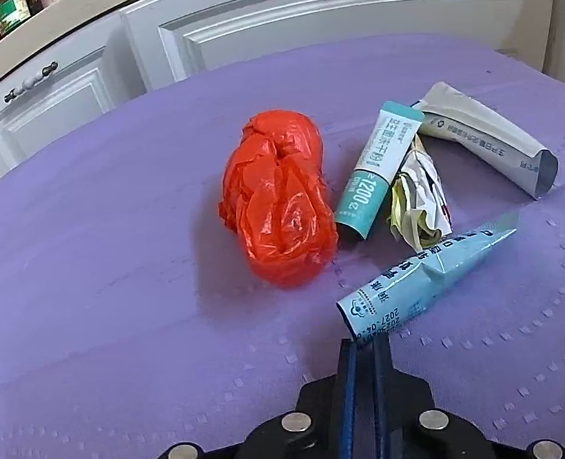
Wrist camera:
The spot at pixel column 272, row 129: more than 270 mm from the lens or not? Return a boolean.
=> False
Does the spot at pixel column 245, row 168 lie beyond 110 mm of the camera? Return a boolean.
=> True
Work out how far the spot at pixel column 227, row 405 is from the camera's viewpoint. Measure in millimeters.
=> Its depth is about 117 mm.
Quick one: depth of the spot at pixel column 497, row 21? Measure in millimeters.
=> Close to 518 mm.
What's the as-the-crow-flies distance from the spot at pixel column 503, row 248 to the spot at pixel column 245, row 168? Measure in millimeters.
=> Estimated: 111 mm.
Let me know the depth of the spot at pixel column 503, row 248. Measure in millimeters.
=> Approximately 132 mm.
